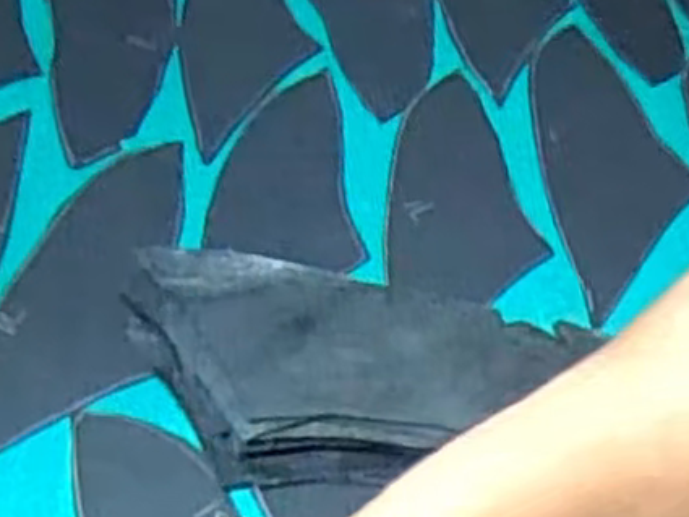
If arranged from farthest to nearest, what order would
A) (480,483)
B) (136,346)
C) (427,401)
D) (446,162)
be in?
(446,162), (136,346), (427,401), (480,483)

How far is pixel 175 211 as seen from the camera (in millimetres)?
563

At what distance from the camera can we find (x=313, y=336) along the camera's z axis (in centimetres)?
46.0

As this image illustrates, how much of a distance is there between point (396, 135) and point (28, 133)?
6.73 inches

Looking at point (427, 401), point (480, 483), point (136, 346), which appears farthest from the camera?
point (136, 346)

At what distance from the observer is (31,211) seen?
542 millimetres

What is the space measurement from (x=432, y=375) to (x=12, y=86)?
0.265 m

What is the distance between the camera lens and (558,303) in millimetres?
492

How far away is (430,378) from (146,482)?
112mm

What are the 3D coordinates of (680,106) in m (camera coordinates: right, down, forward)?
(0.168, -0.076, 0.579)

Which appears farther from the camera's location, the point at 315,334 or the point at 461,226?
the point at 461,226

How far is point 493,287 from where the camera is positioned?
0.504 m

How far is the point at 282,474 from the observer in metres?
0.446

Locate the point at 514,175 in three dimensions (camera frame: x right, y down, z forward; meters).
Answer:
(0.080, -0.039, 0.555)

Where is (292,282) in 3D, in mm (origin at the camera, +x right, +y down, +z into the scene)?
(-20, 10, 483)

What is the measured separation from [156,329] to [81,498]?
74 mm

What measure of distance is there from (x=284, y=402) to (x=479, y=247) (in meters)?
0.127

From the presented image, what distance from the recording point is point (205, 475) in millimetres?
453

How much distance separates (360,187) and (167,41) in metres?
0.155

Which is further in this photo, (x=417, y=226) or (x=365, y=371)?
(x=417, y=226)

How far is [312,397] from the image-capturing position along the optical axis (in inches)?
17.54

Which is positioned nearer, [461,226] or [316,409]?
[316,409]

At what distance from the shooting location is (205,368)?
1.526ft
